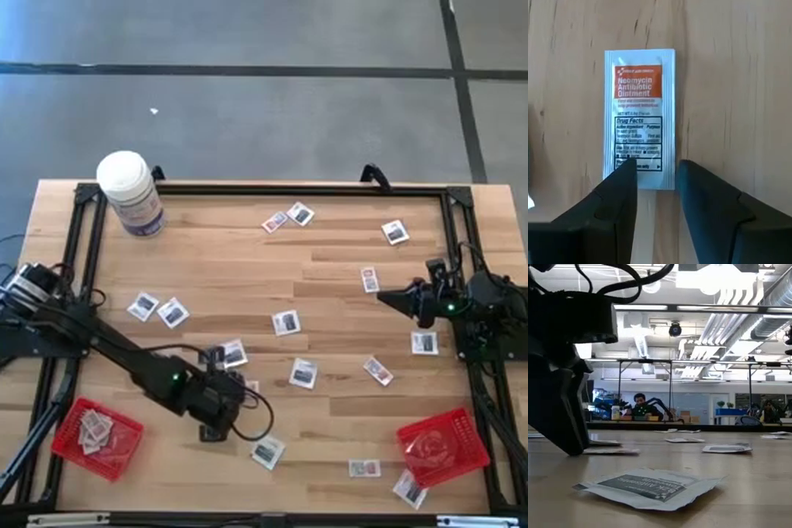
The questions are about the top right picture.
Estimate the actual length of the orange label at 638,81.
The true length of the orange label at 638,81, not its pixel size, is 0.8 inches.
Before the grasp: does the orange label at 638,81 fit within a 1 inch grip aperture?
yes
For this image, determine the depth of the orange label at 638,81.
The orange label at 638,81 lies at roughly 4.4 inches from the camera.
